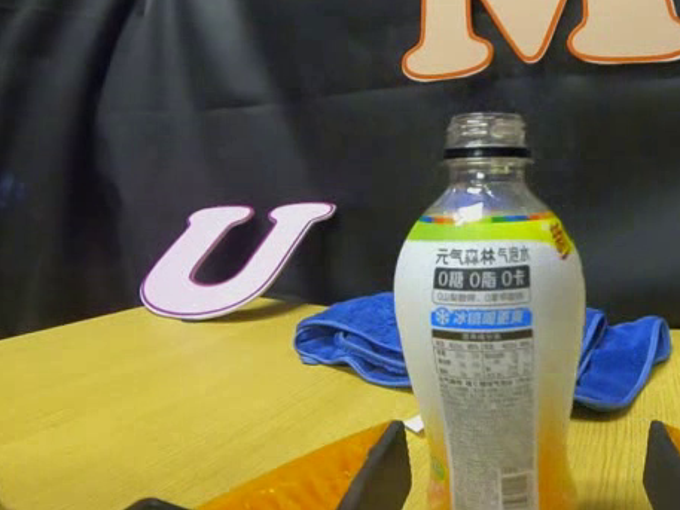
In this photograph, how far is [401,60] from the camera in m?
0.654

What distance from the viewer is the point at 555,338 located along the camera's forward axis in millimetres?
136

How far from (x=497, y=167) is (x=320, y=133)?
0.695 m

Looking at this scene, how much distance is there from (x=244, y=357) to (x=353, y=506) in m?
0.464

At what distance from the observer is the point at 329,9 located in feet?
2.380

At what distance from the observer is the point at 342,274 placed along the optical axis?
2.834 feet

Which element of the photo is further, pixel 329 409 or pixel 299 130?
pixel 299 130

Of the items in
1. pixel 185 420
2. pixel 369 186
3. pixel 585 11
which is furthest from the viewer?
pixel 369 186

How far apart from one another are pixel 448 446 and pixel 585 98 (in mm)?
525

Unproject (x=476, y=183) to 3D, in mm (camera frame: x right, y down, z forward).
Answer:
(44, -27, 149)

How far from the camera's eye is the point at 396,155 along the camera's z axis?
715 millimetres

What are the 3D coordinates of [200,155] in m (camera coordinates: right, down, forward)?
(-0.319, -0.227, 0.990)

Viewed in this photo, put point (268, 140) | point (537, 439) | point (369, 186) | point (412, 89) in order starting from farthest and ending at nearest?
point (268, 140) > point (369, 186) > point (412, 89) > point (537, 439)

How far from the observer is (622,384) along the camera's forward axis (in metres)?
0.351

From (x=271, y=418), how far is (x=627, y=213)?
491mm

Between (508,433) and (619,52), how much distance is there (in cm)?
54.2

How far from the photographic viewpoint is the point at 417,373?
15.9 cm

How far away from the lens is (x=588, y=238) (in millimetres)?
554

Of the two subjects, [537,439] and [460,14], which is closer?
[537,439]

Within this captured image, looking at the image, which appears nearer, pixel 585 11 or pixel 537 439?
pixel 537 439

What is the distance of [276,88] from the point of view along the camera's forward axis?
0.860m

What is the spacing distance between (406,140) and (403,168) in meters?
0.050

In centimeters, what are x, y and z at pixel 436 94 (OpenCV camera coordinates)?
(12.5, -25.7, 63.1)
